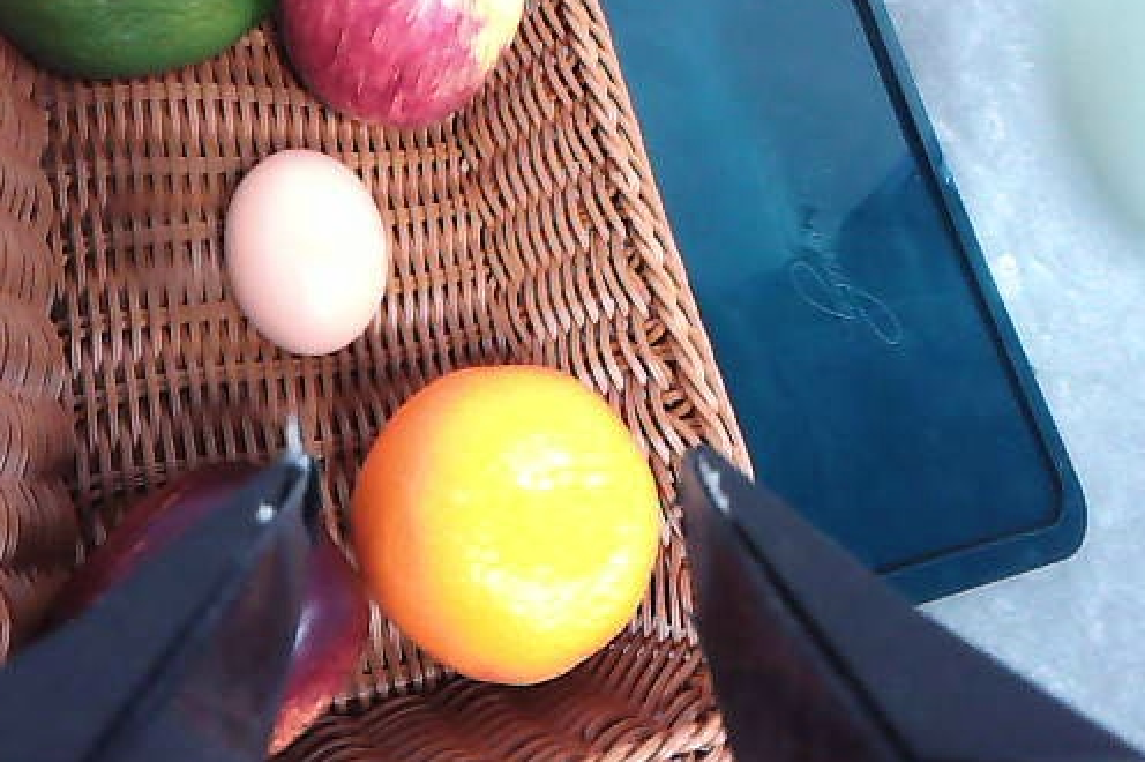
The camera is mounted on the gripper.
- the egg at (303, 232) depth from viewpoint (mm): 278
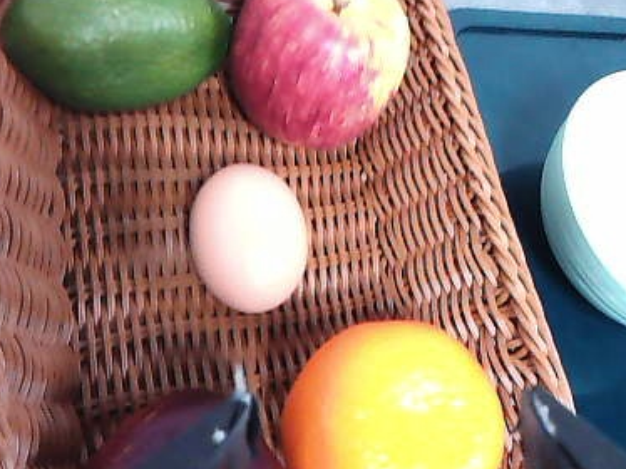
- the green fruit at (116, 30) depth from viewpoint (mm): 272
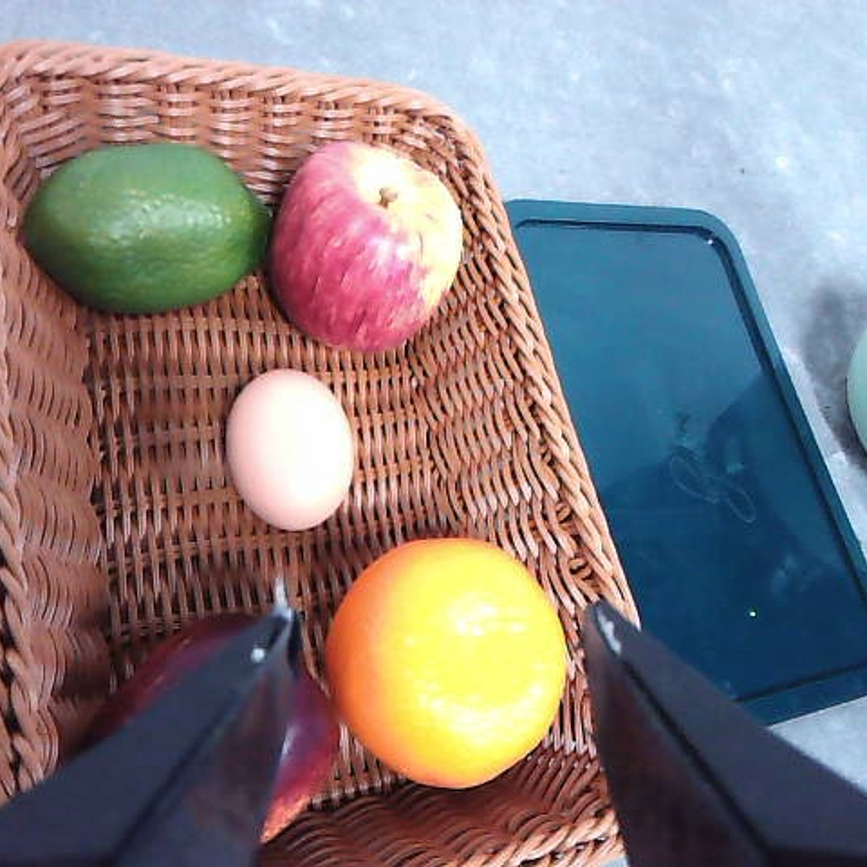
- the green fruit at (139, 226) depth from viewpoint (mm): 271
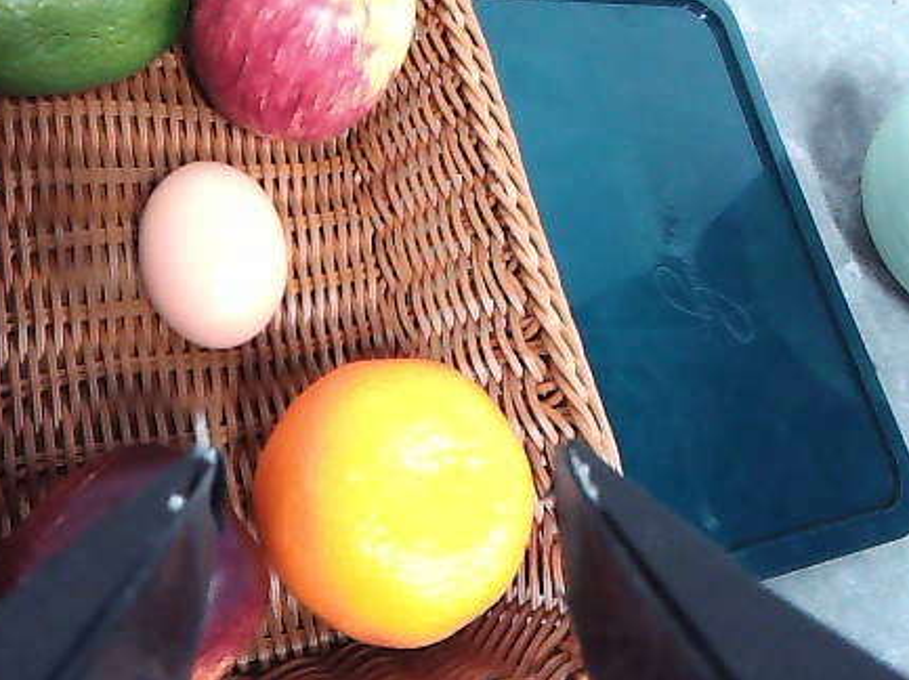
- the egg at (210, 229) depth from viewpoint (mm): 279
